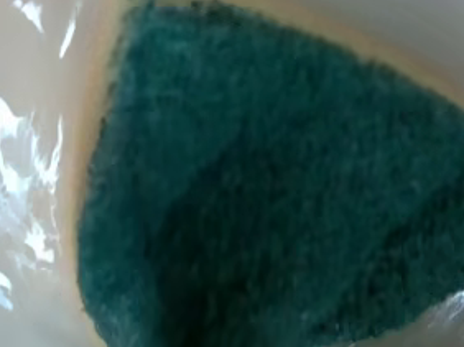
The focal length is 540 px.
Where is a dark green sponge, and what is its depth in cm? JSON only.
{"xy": [310, 198], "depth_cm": 8.2}
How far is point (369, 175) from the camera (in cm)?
8.3
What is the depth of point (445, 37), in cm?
7.8
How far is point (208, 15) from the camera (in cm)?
7.3
